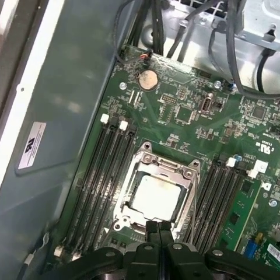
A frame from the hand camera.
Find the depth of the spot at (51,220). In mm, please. 247
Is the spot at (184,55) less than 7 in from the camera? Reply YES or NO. NO.
